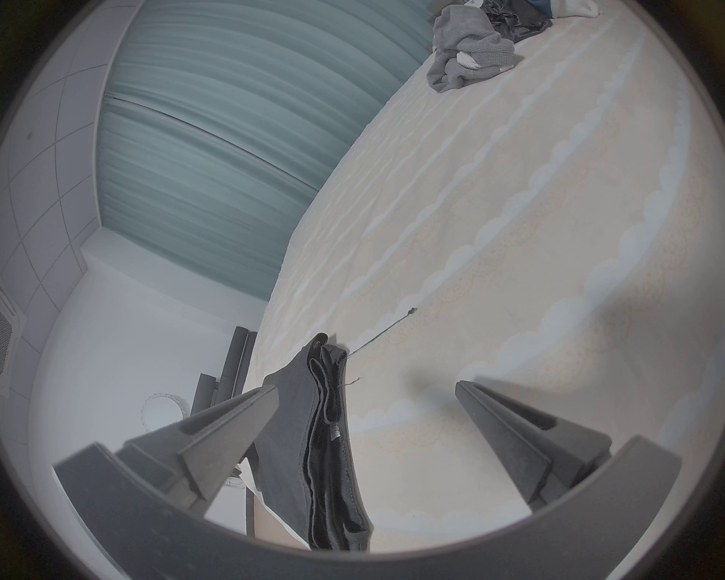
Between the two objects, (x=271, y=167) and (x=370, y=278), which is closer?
(x=370, y=278)

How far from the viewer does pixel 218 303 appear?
198.1 centimetres

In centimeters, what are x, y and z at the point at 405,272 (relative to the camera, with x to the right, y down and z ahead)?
(4.0, -1.6, 17.6)

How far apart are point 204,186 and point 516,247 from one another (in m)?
2.03

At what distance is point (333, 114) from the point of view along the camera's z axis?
1.03 m

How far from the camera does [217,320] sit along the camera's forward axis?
1924 mm

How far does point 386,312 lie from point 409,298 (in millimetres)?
27

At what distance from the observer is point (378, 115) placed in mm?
788

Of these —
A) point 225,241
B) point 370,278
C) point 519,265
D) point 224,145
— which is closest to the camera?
point 519,265

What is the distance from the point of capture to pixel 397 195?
24.8 cm

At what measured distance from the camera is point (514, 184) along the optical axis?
0.11 m

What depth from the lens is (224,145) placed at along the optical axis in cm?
105.7

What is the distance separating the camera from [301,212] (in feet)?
5.11

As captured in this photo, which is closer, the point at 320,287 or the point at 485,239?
the point at 485,239

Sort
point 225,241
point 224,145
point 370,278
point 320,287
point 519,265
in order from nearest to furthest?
point 519,265
point 370,278
point 320,287
point 224,145
point 225,241

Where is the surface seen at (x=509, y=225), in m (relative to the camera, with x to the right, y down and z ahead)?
(0.097, -0.043, 0.107)

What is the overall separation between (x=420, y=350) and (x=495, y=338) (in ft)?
0.17

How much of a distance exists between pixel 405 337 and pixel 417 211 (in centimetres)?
13.3

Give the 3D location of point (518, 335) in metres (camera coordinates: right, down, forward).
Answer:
(0.081, 0.024, 0.083)

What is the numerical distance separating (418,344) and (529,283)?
0.268 feet

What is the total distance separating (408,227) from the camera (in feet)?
0.65

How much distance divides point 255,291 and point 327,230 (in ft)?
7.24

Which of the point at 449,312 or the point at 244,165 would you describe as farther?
the point at 244,165
